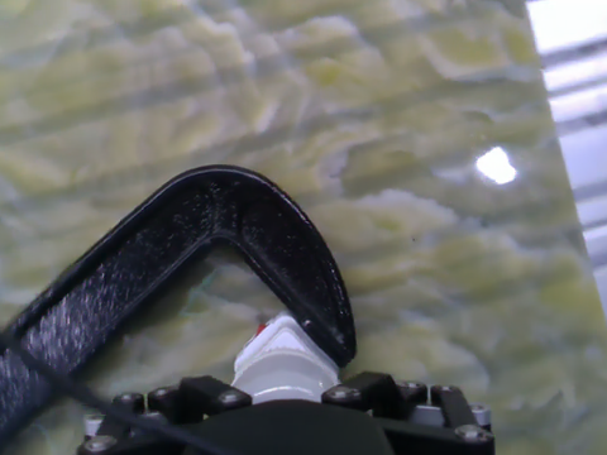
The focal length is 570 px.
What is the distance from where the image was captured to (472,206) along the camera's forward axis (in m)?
0.321

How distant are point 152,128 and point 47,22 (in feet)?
0.270

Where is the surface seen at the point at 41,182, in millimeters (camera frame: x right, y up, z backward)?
(-146, 25, -318)

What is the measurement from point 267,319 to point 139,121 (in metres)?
0.132

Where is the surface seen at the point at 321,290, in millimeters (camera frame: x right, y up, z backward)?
(10, -34, -306)

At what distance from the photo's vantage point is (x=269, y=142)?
1.046ft

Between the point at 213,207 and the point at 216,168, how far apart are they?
0.84 inches

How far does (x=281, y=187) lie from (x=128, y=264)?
93 millimetres

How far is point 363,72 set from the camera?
31.9 cm

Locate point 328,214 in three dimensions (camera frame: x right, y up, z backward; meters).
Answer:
(0.014, 0.007, -0.321)

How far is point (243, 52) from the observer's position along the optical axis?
31.7 cm

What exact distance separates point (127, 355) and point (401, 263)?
162 millimetres

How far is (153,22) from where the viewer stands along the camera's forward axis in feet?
1.039

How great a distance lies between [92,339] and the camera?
307mm

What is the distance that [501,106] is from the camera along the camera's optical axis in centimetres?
32.0

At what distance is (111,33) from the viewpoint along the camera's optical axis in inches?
12.46

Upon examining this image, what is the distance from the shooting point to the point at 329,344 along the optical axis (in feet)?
0.993
